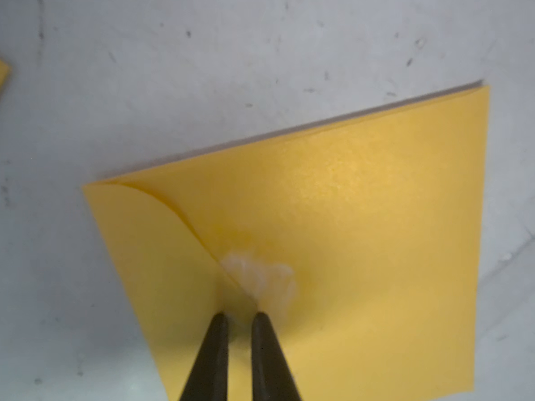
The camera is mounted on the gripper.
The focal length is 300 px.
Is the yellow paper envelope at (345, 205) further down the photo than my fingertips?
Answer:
no
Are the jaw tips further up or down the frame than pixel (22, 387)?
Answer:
up
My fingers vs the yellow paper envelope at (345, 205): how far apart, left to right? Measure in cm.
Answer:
2.9 centimeters to the right
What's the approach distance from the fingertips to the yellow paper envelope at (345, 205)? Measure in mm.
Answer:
about 10 millimeters
